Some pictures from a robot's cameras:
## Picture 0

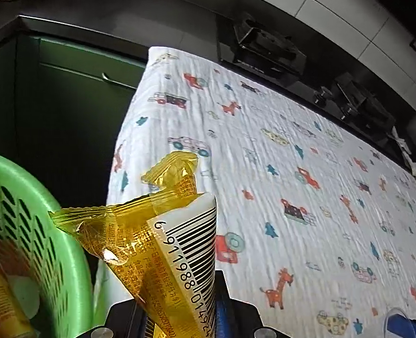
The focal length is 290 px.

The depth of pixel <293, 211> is 34.9 centimetres.
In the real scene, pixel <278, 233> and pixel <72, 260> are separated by 21.6 centimetres, point to point.
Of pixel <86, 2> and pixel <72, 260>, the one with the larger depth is pixel <86, 2>.
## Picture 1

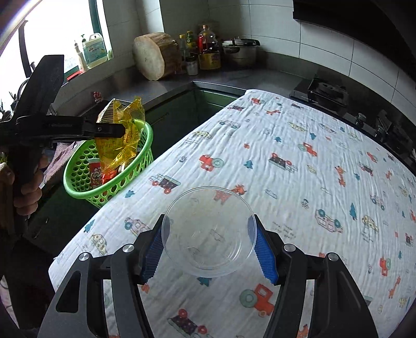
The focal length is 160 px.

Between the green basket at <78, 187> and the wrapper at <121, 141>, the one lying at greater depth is the green basket.
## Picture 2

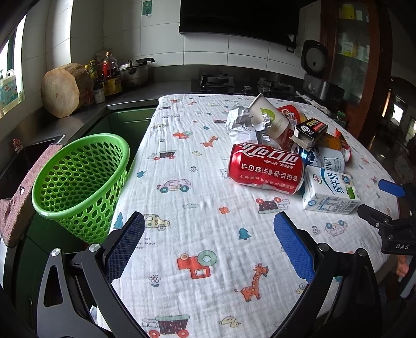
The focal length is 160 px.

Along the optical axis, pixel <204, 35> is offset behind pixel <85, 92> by 31.9 centimetres.
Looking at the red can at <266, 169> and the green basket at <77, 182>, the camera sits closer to the red can.
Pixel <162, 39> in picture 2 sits 84.0 centimetres from the camera.
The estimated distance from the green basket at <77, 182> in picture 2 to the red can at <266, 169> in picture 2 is 48.9 centimetres.
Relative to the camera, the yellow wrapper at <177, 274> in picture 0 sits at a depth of 8.6 centimetres.
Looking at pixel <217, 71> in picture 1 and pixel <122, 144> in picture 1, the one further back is pixel <217, 71> in picture 1.
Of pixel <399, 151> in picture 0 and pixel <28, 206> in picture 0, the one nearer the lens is pixel <28, 206> in picture 0.
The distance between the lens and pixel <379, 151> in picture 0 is 72.1 centimetres.
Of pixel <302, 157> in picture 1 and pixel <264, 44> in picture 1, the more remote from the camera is pixel <264, 44> in picture 1.
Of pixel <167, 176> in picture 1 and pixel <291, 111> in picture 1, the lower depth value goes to pixel <167, 176> in picture 1.
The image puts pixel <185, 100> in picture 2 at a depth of 59.2 centimetres.
